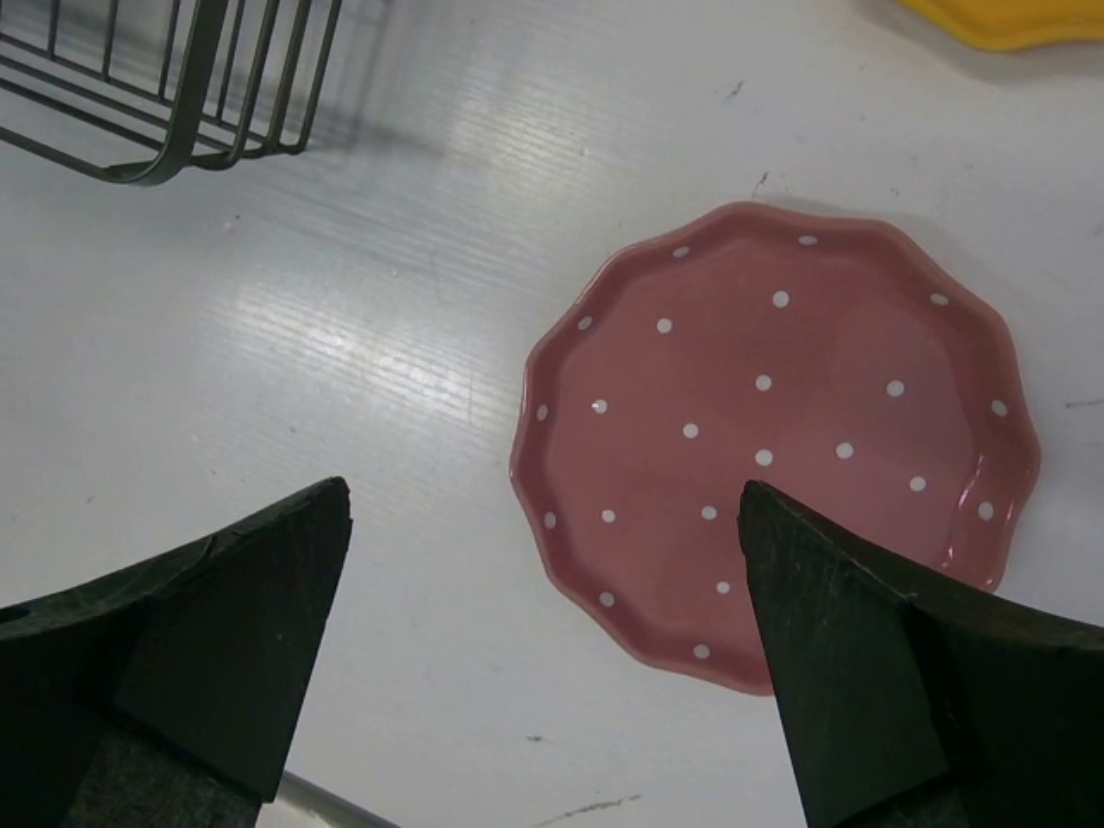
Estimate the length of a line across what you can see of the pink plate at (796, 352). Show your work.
Physical size ≈ 19.5 cm
Edge pixels: (538, 544), (1004, 328)
Size in the image = √((1004 - 538)² + (544 - 328)²) = 514 px
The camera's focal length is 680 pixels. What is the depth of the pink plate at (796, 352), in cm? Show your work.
Distance = focal length × physical size / size in the image = 680 × 19.5 / 514 = 25.8 cm
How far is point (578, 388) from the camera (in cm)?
28.7
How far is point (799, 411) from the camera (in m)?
0.27
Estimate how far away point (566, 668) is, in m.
0.33
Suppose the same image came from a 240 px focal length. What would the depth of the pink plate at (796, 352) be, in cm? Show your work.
Distance = focal length × physical size / size in the image = 240 × 19.5 / 514 = 9.1 cm
